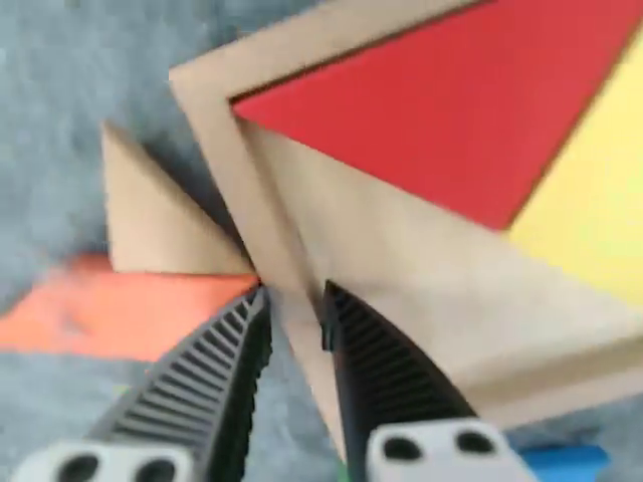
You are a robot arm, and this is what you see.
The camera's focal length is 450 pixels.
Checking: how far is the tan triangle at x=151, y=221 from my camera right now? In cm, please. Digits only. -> 10.5
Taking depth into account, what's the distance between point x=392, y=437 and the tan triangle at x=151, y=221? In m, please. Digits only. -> 0.070
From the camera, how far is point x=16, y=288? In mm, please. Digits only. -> 124
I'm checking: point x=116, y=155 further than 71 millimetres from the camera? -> yes
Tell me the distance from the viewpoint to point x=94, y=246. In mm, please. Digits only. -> 120
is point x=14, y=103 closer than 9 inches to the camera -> yes
